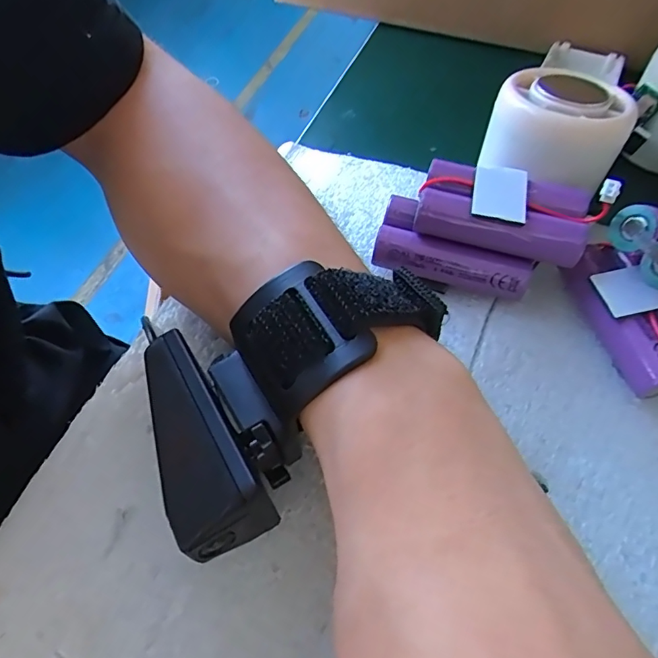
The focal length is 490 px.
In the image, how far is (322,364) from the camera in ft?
0.413

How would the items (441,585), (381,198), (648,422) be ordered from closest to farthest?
(441,585)
(648,422)
(381,198)

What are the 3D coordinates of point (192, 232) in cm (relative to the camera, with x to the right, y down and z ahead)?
(-4.9, -3.5, 17.5)

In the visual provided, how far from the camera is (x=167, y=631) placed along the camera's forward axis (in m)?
0.152

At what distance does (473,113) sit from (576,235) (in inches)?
9.59

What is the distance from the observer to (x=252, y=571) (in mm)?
160

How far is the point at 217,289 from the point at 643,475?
16.5 centimetres

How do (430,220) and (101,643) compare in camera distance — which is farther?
(430,220)

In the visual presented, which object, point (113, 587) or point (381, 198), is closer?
point (113, 587)

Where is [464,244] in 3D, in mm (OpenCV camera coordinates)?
(56, -35, 202)

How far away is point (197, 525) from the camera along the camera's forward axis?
0.444 ft

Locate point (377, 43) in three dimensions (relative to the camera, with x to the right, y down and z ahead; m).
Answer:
(0.041, -0.242, 0.412)

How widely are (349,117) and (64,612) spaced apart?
51.6 cm

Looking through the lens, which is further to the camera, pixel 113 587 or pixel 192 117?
pixel 192 117

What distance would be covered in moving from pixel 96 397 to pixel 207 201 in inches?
3.53

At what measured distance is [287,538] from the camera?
16.5 centimetres

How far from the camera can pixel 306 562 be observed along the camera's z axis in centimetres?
16.2

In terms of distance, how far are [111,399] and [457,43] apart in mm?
320

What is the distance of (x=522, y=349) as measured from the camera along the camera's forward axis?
0.200 metres

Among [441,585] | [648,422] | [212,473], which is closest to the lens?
[441,585]

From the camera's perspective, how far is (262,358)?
13.4 centimetres

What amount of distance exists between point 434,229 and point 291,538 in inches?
5.15

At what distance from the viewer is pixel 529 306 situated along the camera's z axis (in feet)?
0.692
